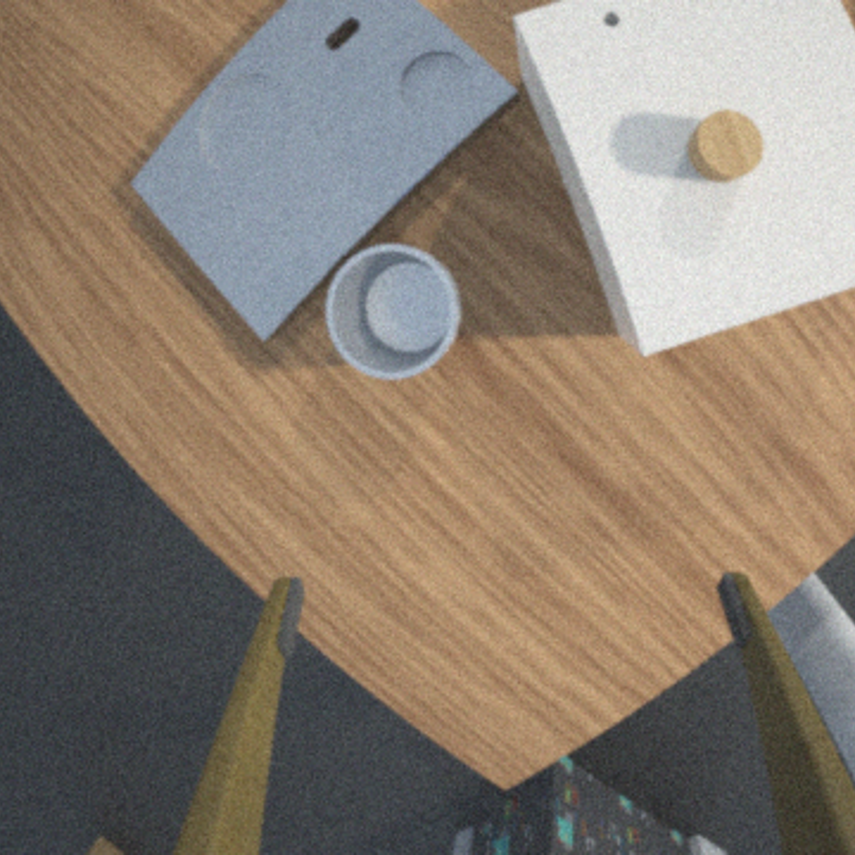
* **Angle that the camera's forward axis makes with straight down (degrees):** 19°
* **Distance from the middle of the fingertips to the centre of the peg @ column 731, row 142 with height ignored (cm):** 13 cm
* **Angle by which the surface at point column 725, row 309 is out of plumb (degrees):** 90°
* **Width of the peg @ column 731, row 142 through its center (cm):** 2 cm
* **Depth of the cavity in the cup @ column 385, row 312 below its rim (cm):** 3 cm
